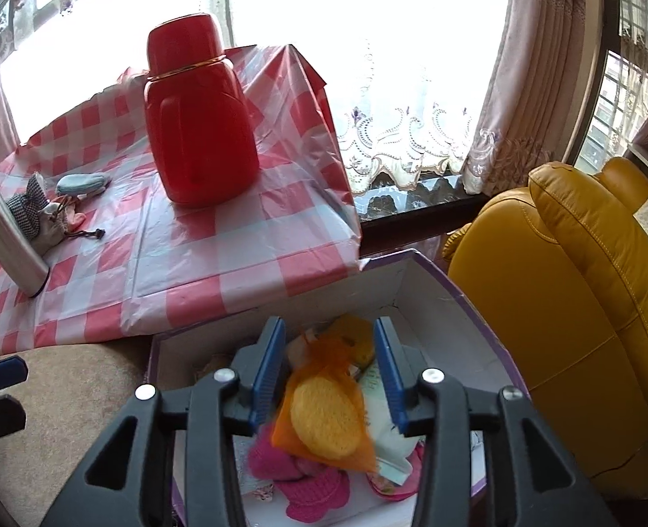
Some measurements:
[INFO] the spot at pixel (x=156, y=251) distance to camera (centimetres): 26
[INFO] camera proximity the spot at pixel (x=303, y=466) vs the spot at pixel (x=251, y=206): spot at pixel (x=303, y=466)
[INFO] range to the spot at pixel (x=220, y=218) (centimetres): 29
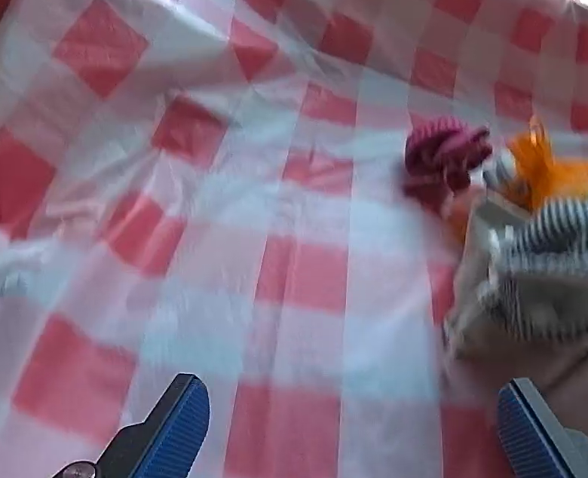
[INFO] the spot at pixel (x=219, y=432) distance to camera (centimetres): 22
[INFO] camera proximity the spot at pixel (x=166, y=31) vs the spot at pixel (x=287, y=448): spot at pixel (x=287, y=448)
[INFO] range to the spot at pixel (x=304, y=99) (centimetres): 45
